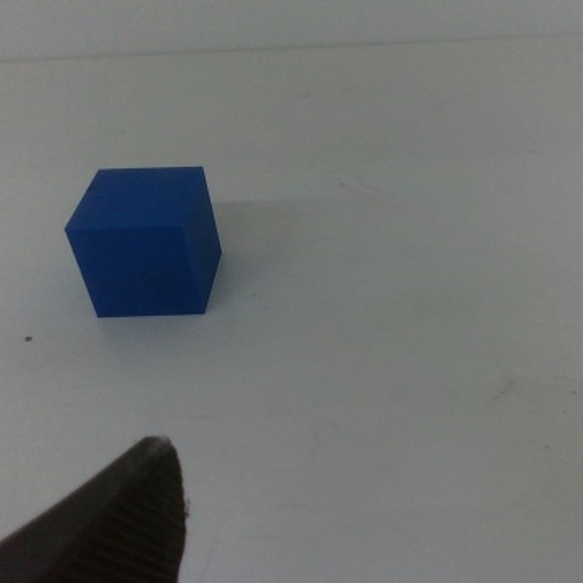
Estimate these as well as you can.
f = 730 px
### How much jaw opening does the blue cube require?
[A] 0.07 m
[B] 0.04 m
[A] 0.07 m

### distance from camera to the blue cube?
[A] 0.32 m
[B] 0.49 m
[A] 0.32 m

